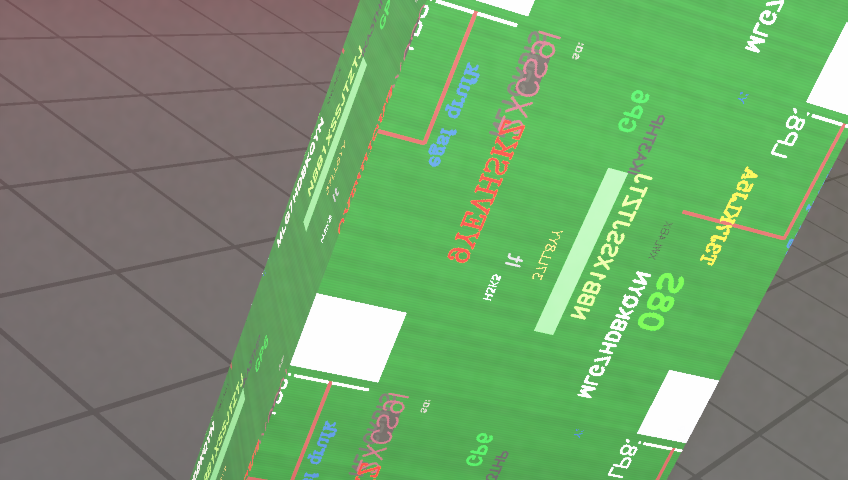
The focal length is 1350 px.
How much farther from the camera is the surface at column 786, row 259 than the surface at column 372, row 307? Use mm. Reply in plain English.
402 mm, approximately.
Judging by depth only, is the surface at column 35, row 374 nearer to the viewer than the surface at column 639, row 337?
No
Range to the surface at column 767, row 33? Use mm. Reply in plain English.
242 mm.
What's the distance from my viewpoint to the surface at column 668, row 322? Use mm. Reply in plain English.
The surface at column 668, row 322 sits about 268 mm away.
